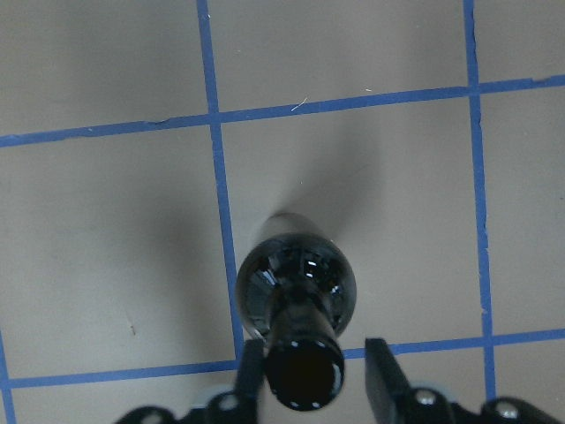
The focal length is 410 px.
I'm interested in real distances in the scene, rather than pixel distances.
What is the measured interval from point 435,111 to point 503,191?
0.098 metres

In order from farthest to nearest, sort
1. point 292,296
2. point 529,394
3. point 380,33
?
point 529,394
point 380,33
point 292,296

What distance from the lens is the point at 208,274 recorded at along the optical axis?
39.5 centimetres

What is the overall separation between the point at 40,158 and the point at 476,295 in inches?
17.21

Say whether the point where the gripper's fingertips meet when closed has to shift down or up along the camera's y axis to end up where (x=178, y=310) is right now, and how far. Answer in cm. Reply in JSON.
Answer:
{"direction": "down", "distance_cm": 3.9}

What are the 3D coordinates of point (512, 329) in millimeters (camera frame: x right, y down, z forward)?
(216, 116, 392)

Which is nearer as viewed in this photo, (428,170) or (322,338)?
(322,338)

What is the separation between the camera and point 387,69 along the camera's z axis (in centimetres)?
37.5

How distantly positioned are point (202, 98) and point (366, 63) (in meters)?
0.155

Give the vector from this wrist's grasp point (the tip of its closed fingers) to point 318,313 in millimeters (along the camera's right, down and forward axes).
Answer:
(3, -14, 20)

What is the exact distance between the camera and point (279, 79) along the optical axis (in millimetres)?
378

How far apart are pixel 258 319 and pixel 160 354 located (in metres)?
0.231

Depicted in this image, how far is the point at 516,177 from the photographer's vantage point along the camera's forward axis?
0.380 metres

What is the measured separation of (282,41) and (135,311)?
0.962ft

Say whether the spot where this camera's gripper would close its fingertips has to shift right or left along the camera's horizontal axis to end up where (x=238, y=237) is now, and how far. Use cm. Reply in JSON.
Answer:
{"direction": "left", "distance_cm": 5.8}

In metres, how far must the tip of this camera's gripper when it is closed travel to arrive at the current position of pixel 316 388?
0.011

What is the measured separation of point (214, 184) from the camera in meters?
0.387

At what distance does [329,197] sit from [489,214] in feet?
0.495

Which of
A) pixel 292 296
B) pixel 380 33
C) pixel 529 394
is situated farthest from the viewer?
pixel 529 394

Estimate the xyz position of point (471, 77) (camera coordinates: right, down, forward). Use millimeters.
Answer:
(169, -121, 373)

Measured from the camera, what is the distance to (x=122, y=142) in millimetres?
386

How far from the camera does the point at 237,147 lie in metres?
0.384

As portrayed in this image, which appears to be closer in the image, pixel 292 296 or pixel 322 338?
pixel 322 338

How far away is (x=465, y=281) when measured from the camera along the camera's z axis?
0.389 metres

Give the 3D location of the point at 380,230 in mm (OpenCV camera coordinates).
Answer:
(88, 20, 387)

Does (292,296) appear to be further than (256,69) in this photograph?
No

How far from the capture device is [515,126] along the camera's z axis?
1.234 feet
